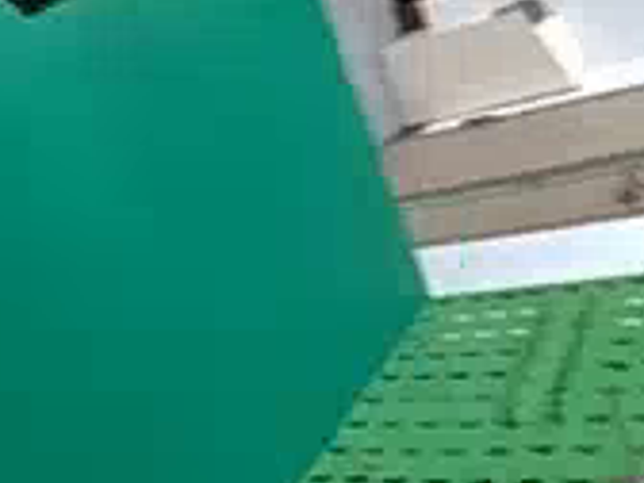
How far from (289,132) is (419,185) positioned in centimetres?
122.2

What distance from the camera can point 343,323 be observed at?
1081 mm

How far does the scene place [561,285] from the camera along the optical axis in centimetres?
116.8

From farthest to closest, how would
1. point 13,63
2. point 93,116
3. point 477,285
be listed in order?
point 477,285
point 93,116
point 13,63

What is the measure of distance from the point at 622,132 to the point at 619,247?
0.675 meters

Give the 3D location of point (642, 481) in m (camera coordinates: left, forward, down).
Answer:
(-0.290, 0.751, 0.216)

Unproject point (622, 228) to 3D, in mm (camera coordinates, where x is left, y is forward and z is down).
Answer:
(-569, 1543, -26)

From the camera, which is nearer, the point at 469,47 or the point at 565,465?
the point at 565,465

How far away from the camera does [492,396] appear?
38.27 inches

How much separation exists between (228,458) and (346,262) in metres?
0.333

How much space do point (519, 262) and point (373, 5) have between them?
171.4 cm

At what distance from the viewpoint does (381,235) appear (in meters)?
1.197

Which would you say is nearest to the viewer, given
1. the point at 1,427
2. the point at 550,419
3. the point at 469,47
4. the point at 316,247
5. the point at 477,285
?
the point at 1,427

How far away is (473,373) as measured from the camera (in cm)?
103.7

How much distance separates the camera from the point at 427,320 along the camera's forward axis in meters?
1.223

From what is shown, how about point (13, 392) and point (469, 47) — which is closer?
point (13, 392)

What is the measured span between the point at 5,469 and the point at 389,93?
97.58 inches

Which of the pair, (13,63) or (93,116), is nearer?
(13,63)

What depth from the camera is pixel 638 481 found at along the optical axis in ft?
2.469

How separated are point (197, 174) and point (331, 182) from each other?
25.7cm

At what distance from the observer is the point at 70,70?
31.09 inches

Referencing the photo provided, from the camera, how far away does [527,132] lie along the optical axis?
2.362 m

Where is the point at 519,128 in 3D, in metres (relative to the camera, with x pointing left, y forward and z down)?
(-0.585, 2.415, -0.336)
